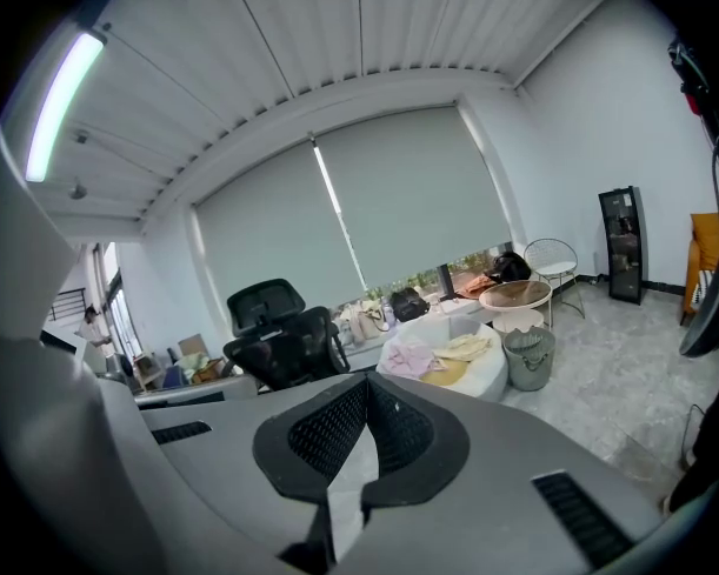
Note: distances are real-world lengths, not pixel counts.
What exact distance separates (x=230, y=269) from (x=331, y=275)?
119.6 centimetres

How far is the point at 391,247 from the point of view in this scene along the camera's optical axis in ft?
5.42

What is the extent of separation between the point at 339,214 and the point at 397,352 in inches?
51.94

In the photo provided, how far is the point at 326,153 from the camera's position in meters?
1.53

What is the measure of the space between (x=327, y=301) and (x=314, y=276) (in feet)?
0.91

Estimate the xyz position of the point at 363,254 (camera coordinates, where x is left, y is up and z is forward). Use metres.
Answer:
(-0.033, 0.315, 1.675)

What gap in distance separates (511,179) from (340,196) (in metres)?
1.75

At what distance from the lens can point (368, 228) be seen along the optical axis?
5.362 feet

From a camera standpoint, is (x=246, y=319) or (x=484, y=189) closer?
(x=246, y=319)

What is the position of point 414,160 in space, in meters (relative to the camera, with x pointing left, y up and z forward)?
(-0.537, 1.270, 1.498)

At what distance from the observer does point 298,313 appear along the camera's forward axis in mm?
744

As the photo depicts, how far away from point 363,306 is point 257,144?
2.13m

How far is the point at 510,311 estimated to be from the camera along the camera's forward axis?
3.235 ft

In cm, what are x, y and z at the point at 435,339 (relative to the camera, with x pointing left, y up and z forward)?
(-61.2, -41.7, 131.9)

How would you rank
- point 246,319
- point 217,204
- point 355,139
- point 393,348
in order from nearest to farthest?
point 246,319, point 393,348, point 355,139, point 217,204

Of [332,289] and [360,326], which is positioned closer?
[360,326]

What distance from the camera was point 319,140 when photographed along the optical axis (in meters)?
1.51

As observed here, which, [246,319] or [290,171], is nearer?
[246,319]

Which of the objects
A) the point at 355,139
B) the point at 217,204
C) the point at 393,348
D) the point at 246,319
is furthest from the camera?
the point at 217,204

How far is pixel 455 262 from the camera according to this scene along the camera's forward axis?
75.97 inches

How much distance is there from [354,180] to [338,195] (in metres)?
0.22

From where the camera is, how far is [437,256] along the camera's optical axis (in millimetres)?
1638

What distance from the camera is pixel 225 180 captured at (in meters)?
1.60
